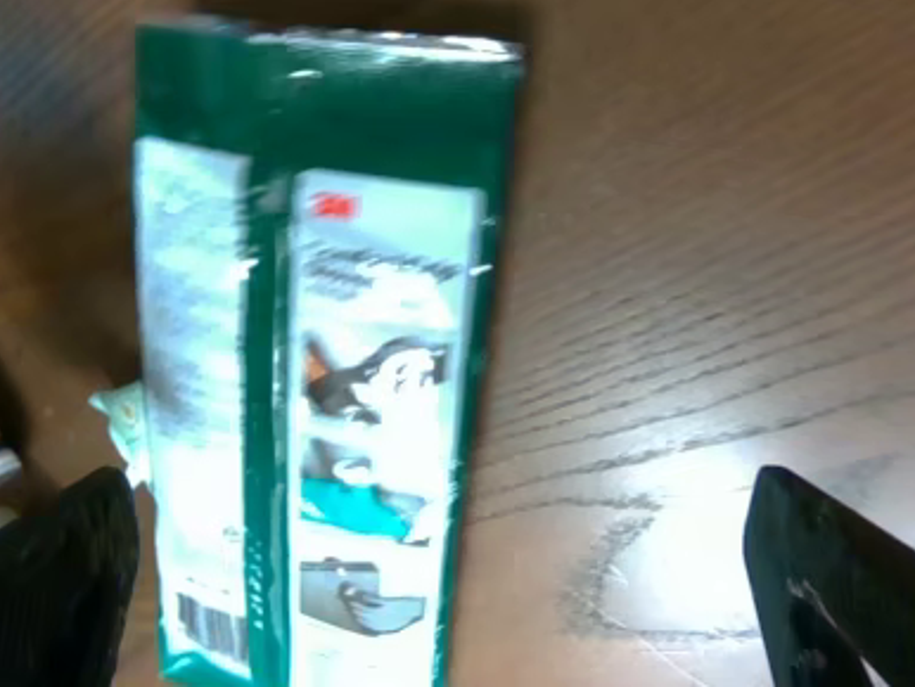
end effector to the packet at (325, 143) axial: 6.5in
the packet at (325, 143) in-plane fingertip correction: left: 1.4in / up: 0.1in
